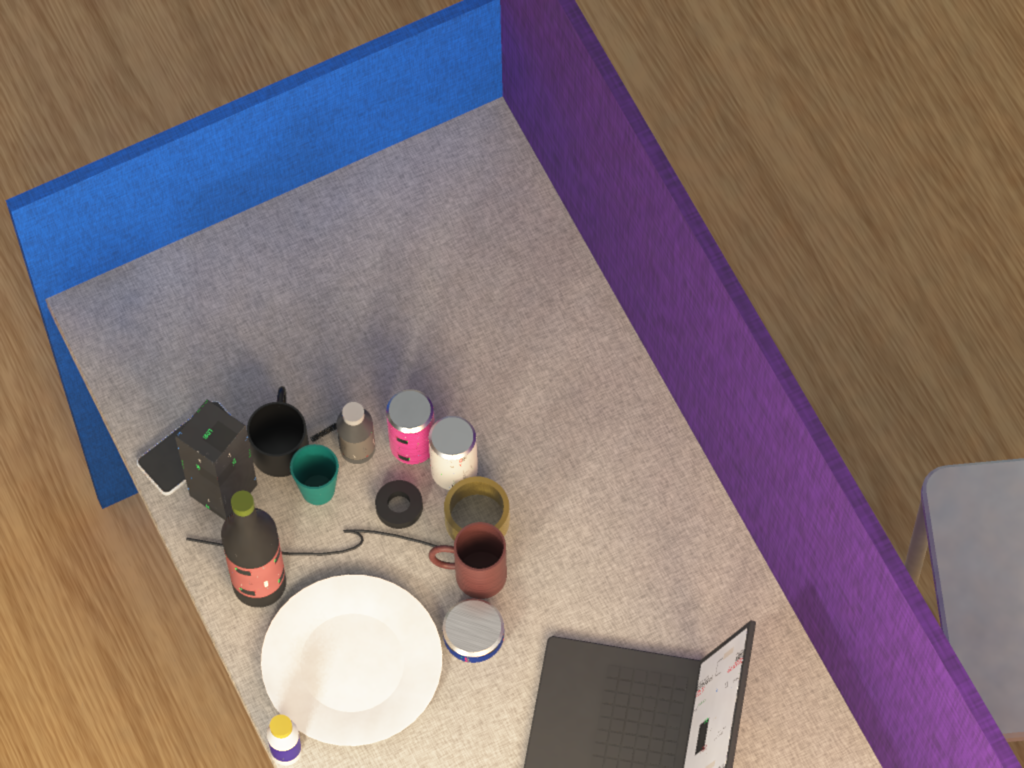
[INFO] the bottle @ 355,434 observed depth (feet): 16.3
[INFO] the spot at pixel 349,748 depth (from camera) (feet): 16.0
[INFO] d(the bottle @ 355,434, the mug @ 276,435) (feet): 0.5
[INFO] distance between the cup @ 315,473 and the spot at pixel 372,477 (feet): 0.3
